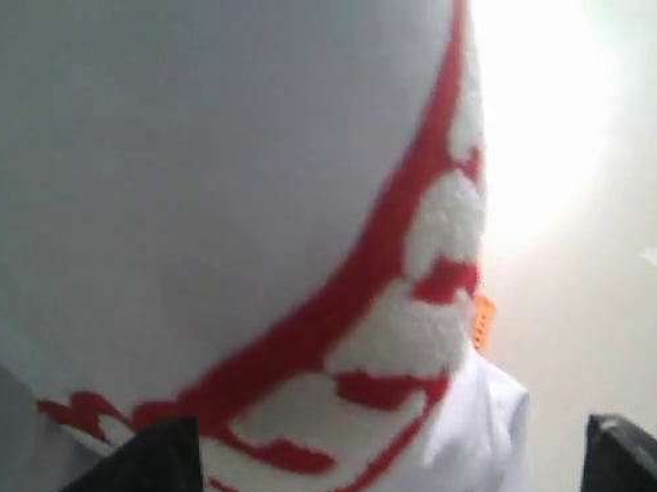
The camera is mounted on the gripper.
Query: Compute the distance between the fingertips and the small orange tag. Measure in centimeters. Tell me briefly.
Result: approx 23.7 cm
